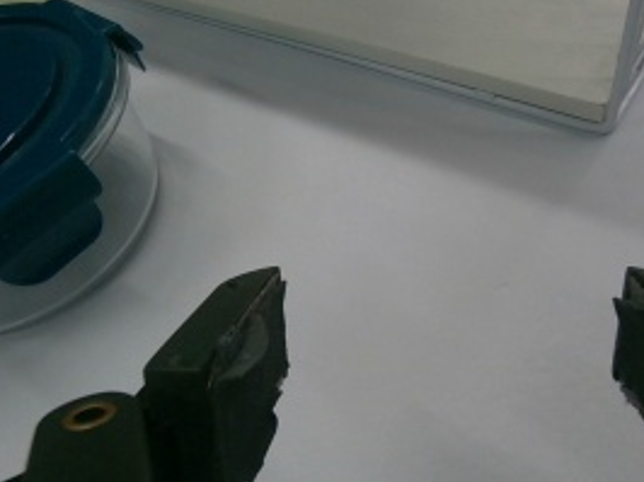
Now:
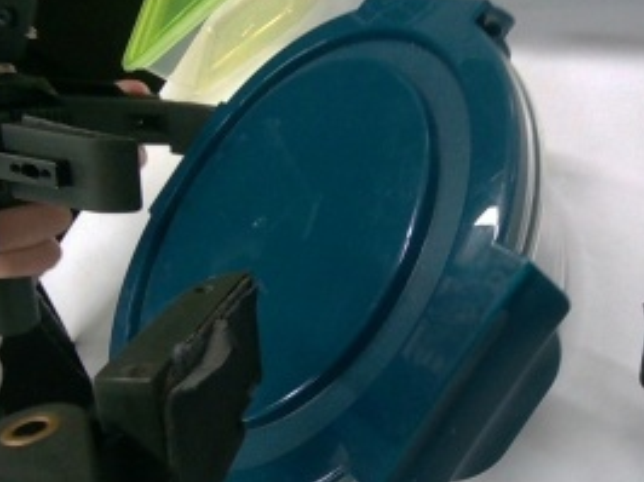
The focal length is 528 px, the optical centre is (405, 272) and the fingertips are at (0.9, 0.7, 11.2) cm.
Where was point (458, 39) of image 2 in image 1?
[93, 42]
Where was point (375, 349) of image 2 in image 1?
out of view
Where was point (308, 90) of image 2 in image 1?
out of view
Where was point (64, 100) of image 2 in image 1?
out of view
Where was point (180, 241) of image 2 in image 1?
out of view
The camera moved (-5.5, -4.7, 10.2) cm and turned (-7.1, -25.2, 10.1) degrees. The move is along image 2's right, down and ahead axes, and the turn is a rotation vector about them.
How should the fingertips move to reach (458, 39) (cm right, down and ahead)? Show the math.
In image 1: (93, 42)
Lens distortion: small
Without the rotation = (93, 42) rotated by (7.1, 25.2, -10.1) degrees = (311, 37)
Shift in x = 311 − 458 = -147 px
Pixels from centre = 311 − 405 = -94 px
Depth = (focal length × move right − pixels from centre × move ahead) ÷ shift = (528 × (-5.5) − (-94) × 10.2) ÷ (-147) = (-2904 − (-958.8)) ÷ (-147) = -1945.2 ÷ (-147) = 13.2 cm
Right of the camera = (x − centre x) × depth ÷ focal length = (458 − 405) × 13.2 ÷ 528 = 1.3 cm
Down from the camera = (y − centre y) × depth ÷ focal length = (39 − 272) × 13.2 ÷ 528 = -5.8 cm
From the fingertips = (right, down, depth) − fingertips = (1.3, -5.8, 13.2) − (0.9, 0.7, 11.2) = (0.4, -6.5, 2.0) cm
Between the fingers? no
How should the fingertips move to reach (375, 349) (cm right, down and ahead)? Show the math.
In image 1: out of view, so can't triangulate
Depth by eye ≈ 10.7 cm
Right of the camera = (x − centre x) × depth ÷ focal length = (375 − 405) × 10.7 ÷ 528 = -0.6 cm
Down from the camera = (y − centre y) × depth ÷ focal length = (349 − 272) × 10.7 ÷ 528 = 1.6 cm
From the fingertips = (right, down, depth) − fingertips = (-0.6, 1.6, 10.7) − (0.9, 0.7, 11.2) = (-1.5, 0.9, -0.5) cm
Between the fingers? yes
